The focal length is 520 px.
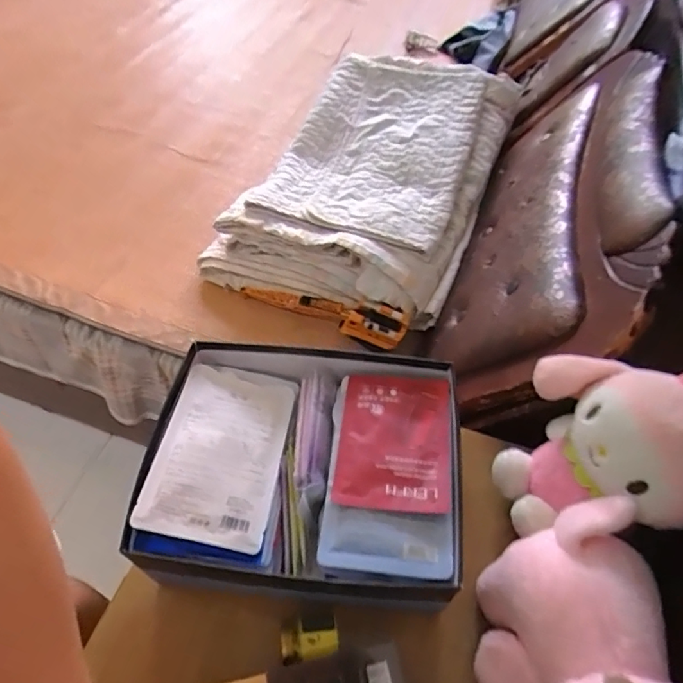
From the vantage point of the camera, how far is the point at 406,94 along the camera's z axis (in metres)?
1.021

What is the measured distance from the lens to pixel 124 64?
4.874 ft

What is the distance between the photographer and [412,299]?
0.799 m

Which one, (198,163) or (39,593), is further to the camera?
(198,163)

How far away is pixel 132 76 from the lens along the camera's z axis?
1.455 metres

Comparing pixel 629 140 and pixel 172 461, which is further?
pixel 629 140

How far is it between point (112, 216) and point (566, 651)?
1.055m

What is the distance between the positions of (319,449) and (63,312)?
23.18 inches

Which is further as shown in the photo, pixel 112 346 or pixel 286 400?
pixel 112 346

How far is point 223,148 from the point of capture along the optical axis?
1256 millimetres

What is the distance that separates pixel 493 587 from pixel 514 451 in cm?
14.5

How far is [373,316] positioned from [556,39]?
973 mm

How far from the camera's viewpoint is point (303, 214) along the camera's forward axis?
34.61 inches

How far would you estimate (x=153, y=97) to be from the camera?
1393 millimetres

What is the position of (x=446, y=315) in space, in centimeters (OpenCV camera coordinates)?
(16.0, -4.0, 78.6)

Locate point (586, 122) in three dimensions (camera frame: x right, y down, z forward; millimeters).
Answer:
(396, -353, 833)

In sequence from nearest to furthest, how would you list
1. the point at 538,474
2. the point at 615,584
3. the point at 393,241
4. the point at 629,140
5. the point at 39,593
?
the point at 39,593 → the point at 615,584 → the point at 538,474 → the point at 629,140 → the point at 393,241

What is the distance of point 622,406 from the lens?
1.446 ft

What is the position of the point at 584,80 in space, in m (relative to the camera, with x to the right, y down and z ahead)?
(0.477, -0.512, 1.011)

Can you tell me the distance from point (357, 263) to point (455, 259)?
0.568ft

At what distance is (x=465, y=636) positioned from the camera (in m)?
0.490

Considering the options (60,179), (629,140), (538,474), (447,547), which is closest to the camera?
(447,547)

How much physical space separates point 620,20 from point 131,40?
1339 mm
